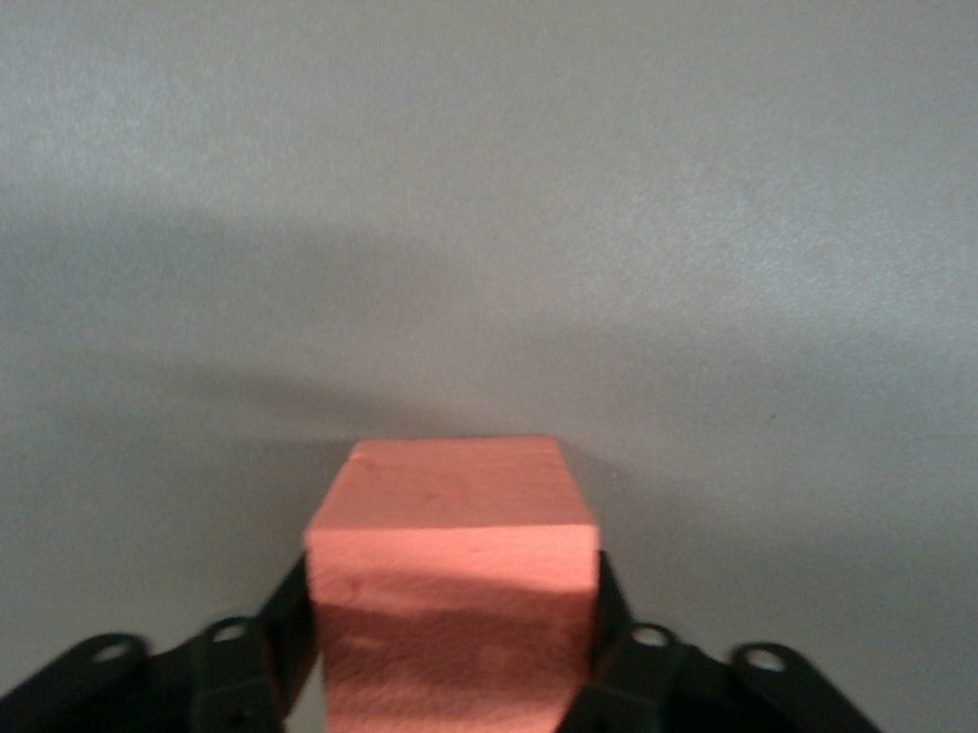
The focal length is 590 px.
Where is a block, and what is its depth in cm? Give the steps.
Pixel: (453, 545)
Edges: (309, 584), (596, 584)
Span in the image = 596 − 309 = 287 px
True span ≈ 5.9 cm
Distance from the camera = focal length × true span ÷ span in the image = 590 × 5.9 ÷ 287 = 12.1 cm
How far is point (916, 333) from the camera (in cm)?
17.3
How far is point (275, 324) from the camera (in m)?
0.168
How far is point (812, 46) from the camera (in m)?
0.158
